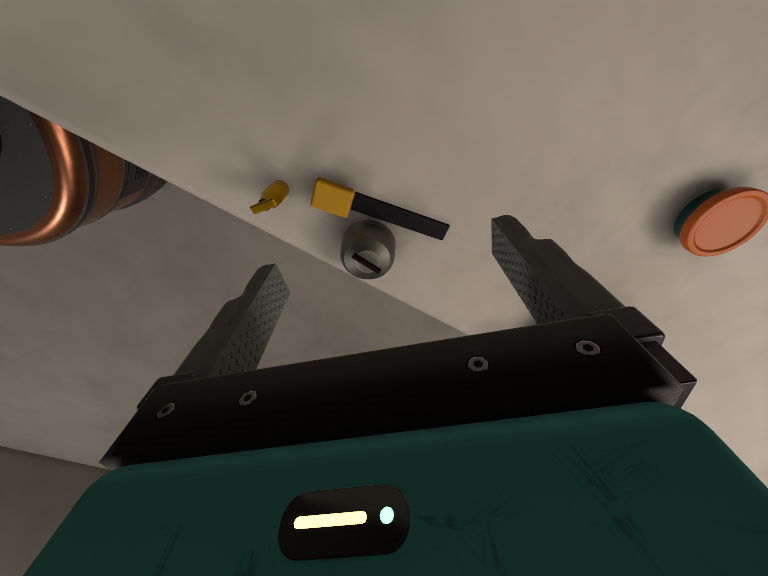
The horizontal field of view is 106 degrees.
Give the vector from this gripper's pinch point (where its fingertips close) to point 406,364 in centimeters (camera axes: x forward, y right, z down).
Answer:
(-8.9, 0.6, 3.2)

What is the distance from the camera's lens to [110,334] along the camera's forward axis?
1476 mm

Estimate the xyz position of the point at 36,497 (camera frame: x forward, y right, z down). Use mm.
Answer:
(2047, -2449, 1476)

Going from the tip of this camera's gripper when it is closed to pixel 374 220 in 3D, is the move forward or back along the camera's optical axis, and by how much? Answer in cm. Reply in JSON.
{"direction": "forward", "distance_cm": 13.3}

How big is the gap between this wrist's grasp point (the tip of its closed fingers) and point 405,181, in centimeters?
14.0

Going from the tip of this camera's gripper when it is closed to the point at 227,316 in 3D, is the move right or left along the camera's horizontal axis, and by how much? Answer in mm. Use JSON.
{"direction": "left", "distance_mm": 63}

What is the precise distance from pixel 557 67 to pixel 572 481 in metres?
0.280

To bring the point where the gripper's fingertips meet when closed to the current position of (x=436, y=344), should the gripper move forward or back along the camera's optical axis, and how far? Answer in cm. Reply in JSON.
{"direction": "back", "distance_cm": 8.7}

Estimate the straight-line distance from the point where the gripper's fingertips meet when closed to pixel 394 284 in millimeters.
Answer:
178

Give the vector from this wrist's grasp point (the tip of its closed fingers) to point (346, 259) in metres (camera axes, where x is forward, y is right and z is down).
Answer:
(0.119, -0.034, -0.011)

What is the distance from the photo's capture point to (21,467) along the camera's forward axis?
2104 mm

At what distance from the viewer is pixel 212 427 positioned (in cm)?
6.1

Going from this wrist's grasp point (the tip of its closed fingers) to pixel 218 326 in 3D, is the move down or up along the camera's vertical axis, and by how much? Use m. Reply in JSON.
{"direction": "down", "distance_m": 0.031}

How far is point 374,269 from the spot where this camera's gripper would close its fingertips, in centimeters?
11.7

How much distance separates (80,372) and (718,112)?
251.8 cm

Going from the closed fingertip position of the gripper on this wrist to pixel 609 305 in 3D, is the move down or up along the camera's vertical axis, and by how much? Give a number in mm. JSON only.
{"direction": "down", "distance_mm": 20}

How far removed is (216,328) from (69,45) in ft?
0.878

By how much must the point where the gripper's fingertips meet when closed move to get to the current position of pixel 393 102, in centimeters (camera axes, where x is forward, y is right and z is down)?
(7.7, 0.8, -13.1)

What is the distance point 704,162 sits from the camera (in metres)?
0.254

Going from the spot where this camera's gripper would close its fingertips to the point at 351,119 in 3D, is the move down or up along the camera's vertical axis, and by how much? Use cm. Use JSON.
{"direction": "up", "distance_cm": 12.1}
